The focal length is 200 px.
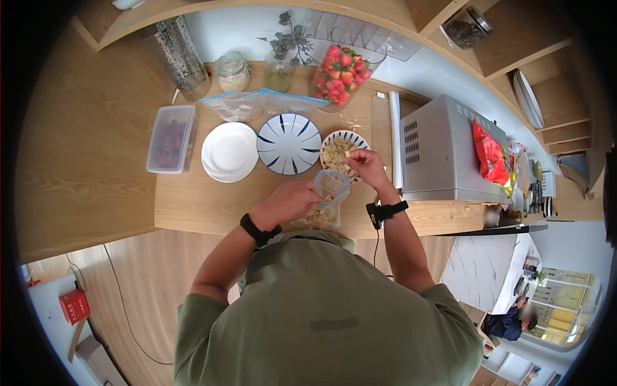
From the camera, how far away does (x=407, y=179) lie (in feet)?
2.126

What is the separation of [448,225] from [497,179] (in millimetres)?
393

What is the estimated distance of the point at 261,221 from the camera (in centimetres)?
37.8

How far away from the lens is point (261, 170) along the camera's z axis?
570 mm

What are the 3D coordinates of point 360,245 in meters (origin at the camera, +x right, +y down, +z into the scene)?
(0.362, 0.409, 1.596)

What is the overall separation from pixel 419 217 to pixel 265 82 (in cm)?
76.3

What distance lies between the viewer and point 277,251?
408 millimetres

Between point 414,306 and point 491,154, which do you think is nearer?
point 414,306

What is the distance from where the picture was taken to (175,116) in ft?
1.711

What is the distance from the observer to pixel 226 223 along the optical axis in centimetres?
55.8

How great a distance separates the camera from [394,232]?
44.0cm

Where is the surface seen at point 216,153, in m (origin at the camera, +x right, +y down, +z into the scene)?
(-0.311, -0.134, 0.547)

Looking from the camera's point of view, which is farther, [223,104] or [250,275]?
[223,104]

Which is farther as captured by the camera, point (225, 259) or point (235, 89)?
point (235, 89)

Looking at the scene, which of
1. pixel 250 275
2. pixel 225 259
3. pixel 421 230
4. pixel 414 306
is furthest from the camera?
pixel 421 230

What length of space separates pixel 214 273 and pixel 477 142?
74.2 centimetres

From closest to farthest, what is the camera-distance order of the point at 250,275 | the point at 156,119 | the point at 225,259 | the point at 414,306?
the point at 414,306 < the point at 225,259 < the point at 250,275 < the point at 156,119

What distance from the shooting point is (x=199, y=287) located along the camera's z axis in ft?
1.038

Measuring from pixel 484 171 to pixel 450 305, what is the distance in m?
0.391

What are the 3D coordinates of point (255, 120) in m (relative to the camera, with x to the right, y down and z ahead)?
(-0.202, -0.248, 0.588)

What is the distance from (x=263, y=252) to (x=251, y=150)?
301 mm

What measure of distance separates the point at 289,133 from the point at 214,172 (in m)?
0.268

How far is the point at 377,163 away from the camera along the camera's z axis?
47.0 centimetres
